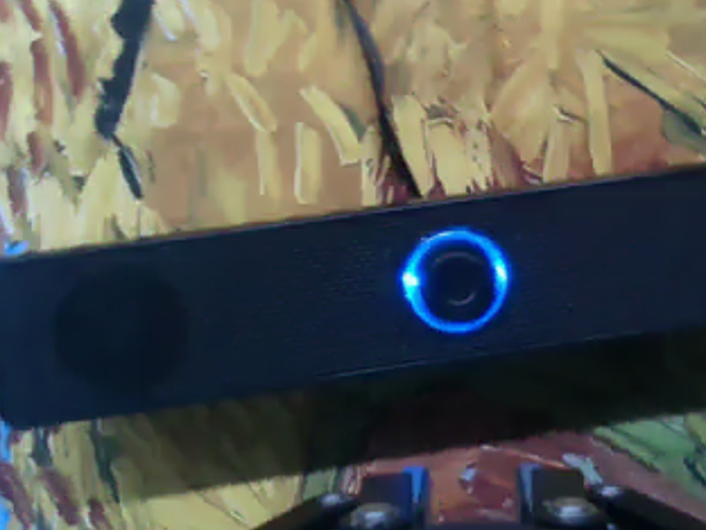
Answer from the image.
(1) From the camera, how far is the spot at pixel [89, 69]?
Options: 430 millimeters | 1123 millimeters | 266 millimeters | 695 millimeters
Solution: 430 millimeters
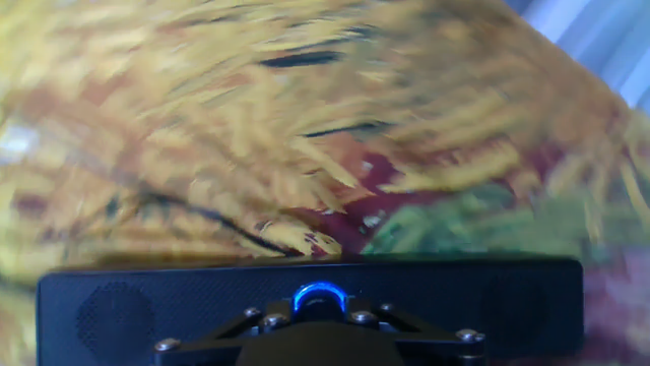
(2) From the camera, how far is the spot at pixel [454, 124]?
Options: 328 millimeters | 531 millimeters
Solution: 328 millimeters
